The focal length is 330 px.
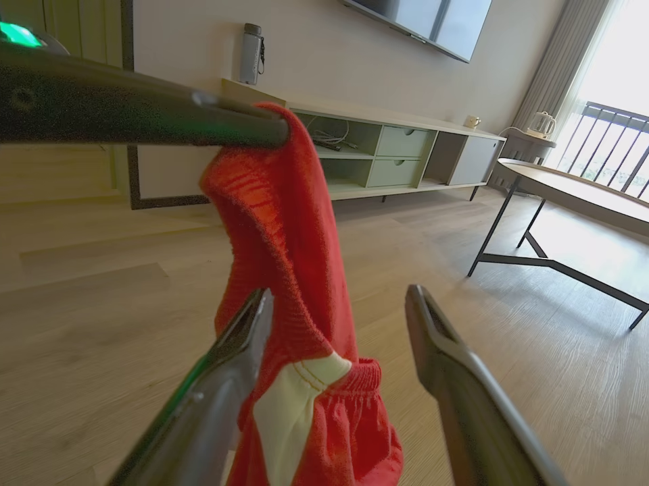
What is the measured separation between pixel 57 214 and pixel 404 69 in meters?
1.806

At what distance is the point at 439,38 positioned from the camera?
1878 mm

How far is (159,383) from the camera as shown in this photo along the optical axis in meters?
0.687

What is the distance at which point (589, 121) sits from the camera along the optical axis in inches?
118.36

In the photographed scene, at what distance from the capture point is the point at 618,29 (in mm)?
2773

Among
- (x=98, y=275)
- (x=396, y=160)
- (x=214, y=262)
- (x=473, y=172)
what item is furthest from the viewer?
(x=473, y=172)

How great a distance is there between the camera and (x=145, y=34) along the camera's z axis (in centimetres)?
105.1

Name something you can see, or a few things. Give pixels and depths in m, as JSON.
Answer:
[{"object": "low cabinet", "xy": [403, 158], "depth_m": 1.696}, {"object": "round coffee table", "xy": [599, 202], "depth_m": 1.061}, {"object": "clothing", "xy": [282, 223], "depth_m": 0.116}]

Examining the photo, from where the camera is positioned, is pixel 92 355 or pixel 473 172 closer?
pixel 92 355

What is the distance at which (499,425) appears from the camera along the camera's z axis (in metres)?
0.063

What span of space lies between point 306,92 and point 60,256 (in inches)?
45.35

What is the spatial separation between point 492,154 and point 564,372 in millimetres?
1750

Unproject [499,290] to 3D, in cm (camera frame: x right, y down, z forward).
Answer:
(71.6, 19.7, 136.0)

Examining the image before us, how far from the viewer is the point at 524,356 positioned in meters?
1.021

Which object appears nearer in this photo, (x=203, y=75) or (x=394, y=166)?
(x=203, y=75)

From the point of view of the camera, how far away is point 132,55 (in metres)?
1.055

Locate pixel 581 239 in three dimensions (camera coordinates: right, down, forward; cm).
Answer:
(182.2, -2.6, 231.3)

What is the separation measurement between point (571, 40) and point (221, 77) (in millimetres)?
3339
